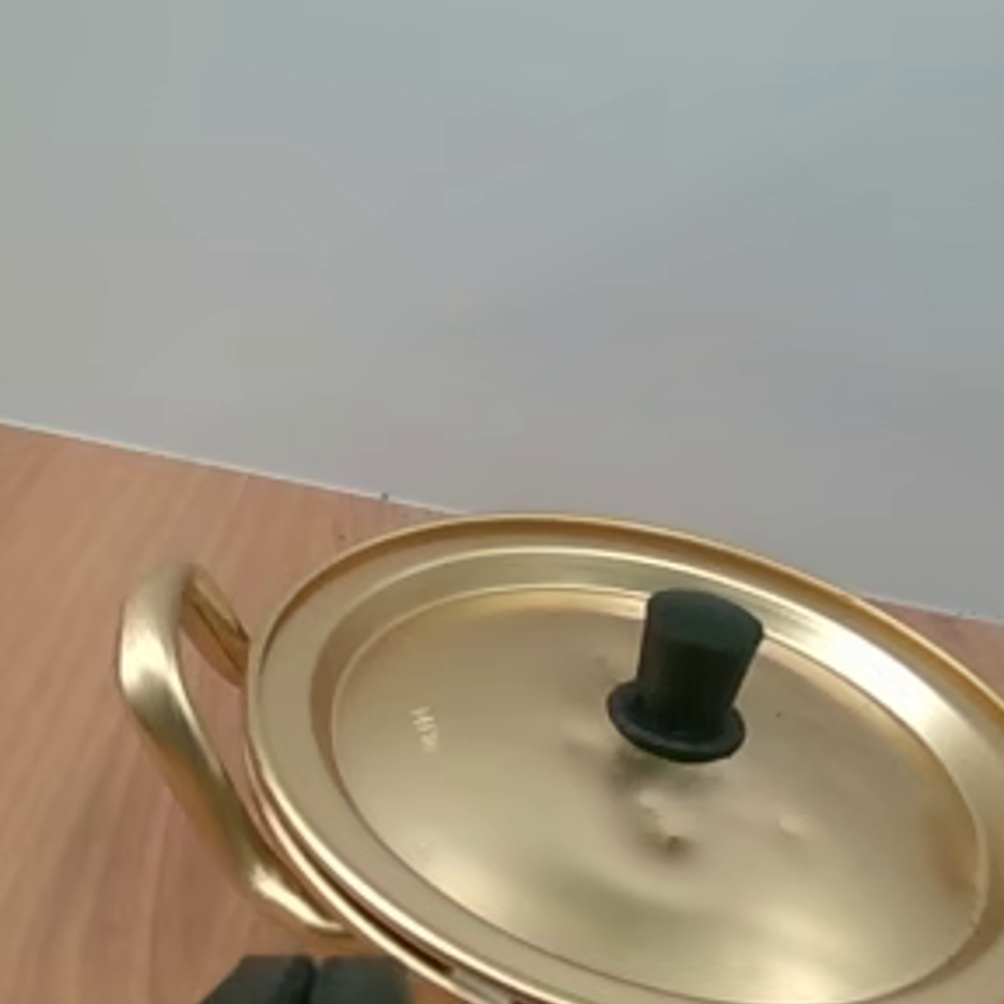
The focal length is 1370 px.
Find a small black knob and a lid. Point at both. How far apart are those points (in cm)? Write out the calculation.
Small black knob: pixel (673, 711), depth ≈ 25.9 cm
Lid: pixel (641, 778), depth ≈ 25.3 cm
Offset in the image plane ≈ 1.4 cm
Depth offset = 25.9 − 25.3 = 0.6 cm
Distance = √(offset in the image plane² + depth offset²) = √(1.4² + 0.6²) = 1.5 cm
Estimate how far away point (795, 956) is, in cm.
22.7
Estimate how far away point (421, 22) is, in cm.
40.2
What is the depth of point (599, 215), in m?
0.430
